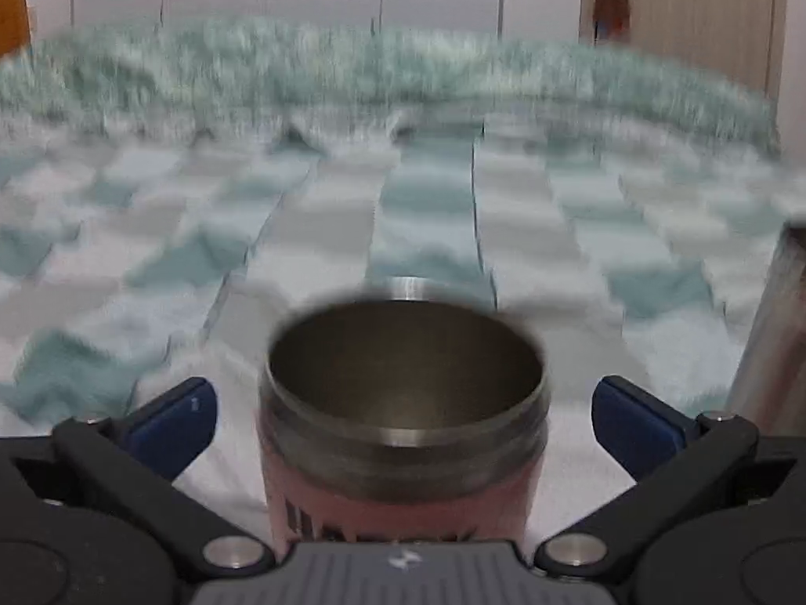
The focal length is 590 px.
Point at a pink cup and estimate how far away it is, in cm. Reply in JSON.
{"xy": [403, 467], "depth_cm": 12.4}
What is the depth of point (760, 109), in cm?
103.8
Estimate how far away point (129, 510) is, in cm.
6.7
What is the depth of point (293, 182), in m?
0.689
